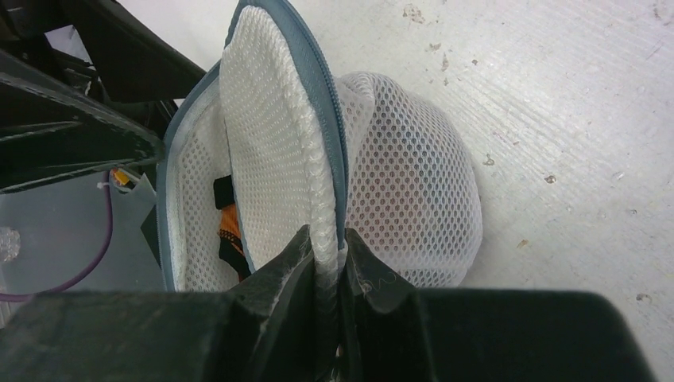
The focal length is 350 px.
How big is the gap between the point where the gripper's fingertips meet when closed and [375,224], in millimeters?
32

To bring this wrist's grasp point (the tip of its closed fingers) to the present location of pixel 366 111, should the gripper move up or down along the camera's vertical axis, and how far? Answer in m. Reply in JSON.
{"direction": "up", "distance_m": 0.056}

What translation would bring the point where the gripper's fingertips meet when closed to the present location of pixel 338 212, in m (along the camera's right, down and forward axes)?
(0.004, -0.011, -0.041)

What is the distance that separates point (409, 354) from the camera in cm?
3.4

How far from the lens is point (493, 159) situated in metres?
0.229

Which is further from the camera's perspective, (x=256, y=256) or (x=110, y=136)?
(x=256, y=256)

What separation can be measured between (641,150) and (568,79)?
0.187 ft

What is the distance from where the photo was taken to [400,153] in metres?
0.173

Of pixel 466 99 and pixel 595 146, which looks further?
pixel 466 99

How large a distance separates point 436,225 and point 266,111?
4.08 inches

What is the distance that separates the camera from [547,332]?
0.031 metres

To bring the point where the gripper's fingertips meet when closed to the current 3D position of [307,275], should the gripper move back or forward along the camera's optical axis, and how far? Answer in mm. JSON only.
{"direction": "back", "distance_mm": 54}

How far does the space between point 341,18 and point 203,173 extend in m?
0.187

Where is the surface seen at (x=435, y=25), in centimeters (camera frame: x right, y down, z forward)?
(7.6, -12.3, 25.7)

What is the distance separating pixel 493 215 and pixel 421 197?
0.078m

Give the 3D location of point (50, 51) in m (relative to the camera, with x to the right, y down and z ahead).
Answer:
(-0.180, -0.088, 0.216)

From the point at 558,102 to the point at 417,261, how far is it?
0.137m

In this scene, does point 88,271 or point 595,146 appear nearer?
point 595,146

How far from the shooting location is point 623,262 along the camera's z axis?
7.49 inches

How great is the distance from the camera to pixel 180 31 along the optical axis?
0.423 m

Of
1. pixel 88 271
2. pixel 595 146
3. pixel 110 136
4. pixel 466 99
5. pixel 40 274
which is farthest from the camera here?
pixel 40 274

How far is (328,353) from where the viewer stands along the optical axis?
0.103 metres

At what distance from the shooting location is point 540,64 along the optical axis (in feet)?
0.719

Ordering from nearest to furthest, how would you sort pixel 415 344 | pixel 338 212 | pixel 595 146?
pixel 415 344 → pixel 338 212 → pixel 595 146

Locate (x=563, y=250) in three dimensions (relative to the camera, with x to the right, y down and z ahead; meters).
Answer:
(0.137, 0.036, 0.205)

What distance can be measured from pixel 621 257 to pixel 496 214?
68mm

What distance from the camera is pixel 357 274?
0.090m
